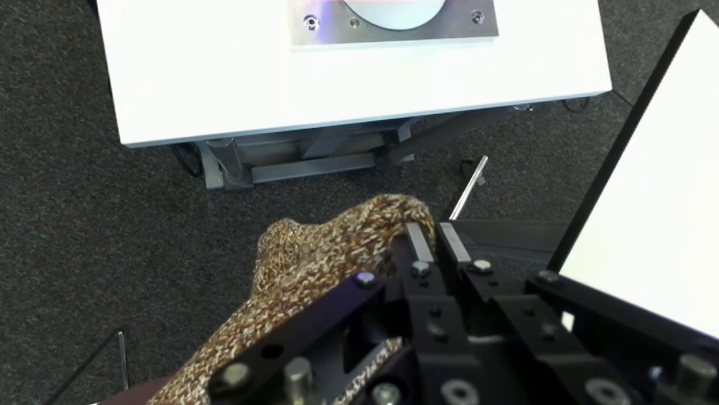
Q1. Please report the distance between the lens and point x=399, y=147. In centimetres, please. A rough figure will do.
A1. 100 centimetres

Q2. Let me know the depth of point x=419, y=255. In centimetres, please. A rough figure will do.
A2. 13 centimetres

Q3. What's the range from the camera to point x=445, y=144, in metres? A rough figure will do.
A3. 1.30 metres

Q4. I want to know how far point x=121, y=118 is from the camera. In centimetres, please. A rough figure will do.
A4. 39 centimetres

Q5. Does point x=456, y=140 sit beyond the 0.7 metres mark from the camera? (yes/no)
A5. yes

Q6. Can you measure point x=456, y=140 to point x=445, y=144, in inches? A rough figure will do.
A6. 2 inches

